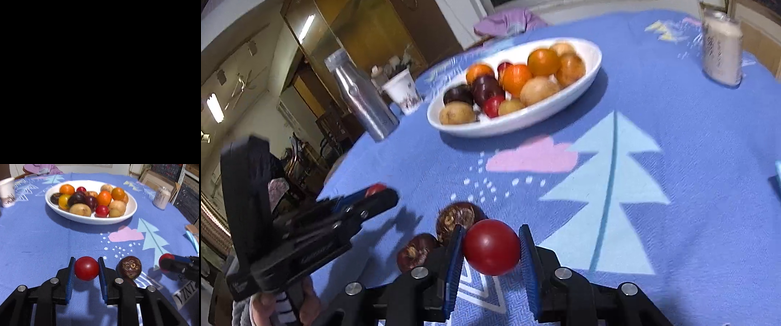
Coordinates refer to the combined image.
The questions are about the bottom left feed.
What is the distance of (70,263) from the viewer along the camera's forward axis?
10.7 centimetres

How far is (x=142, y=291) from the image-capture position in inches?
2.99

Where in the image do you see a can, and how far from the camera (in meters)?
(161,198), 0.353 meters

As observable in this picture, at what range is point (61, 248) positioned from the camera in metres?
0.181

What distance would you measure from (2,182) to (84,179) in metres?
0.363

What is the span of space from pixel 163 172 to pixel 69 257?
5.480 feet

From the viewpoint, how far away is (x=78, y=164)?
3.507 ft

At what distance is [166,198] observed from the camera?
345 millimetres

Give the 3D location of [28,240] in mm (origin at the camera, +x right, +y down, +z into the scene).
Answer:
(-134, -5, 174)

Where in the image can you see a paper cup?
(6, 193)

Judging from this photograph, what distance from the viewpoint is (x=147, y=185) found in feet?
4.087

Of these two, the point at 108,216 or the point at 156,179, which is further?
the point at 156,179

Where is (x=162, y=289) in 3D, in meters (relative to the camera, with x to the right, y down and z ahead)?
(0.117, 0.083, 0.160)

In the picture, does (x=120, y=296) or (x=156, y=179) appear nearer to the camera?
(x=120, y=296)

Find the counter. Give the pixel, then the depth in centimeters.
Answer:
(18, 241), 16.7 centimeters

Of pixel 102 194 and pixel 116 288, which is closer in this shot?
pixel 116 288

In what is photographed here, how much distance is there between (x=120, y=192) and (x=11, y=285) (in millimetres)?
304

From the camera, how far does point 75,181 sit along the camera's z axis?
13.01 inches

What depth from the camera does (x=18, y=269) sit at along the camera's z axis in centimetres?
13.4

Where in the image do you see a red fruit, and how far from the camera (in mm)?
(86,268), 105 mm

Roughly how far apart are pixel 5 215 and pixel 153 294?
1.139 ft
